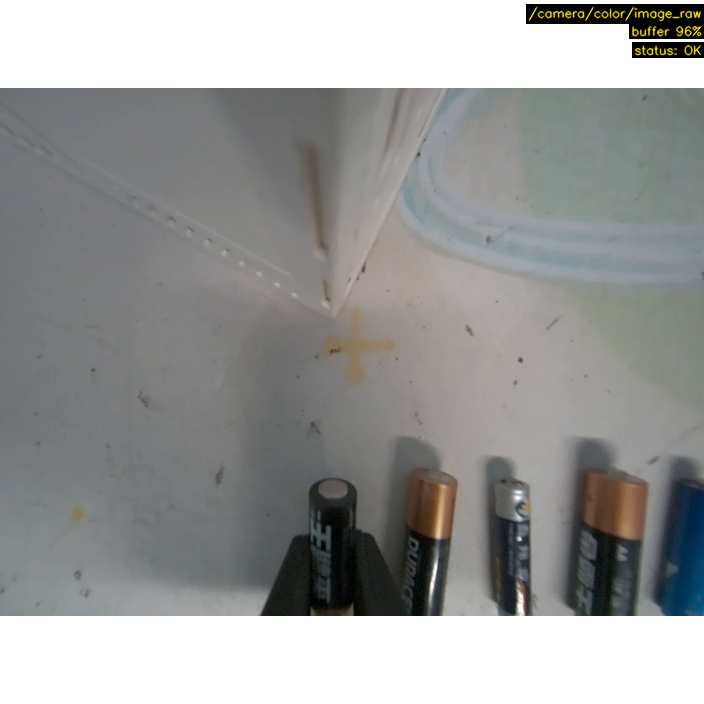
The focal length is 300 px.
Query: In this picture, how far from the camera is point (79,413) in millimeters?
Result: approx. 97 mm
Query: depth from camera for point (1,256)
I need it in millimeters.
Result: approx. 97 mm
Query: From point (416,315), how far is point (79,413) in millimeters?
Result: approx. 121 mm
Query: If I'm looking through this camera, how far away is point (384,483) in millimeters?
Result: approx. 100 mm
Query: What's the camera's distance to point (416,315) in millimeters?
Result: approx. 102 mm
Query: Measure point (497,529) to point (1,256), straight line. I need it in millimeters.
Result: approx. 190 mm
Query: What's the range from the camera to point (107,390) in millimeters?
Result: approx. 97 mm
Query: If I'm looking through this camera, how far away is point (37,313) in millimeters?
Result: approx. 97 mm
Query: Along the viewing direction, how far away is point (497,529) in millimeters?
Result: approx. 96 mm
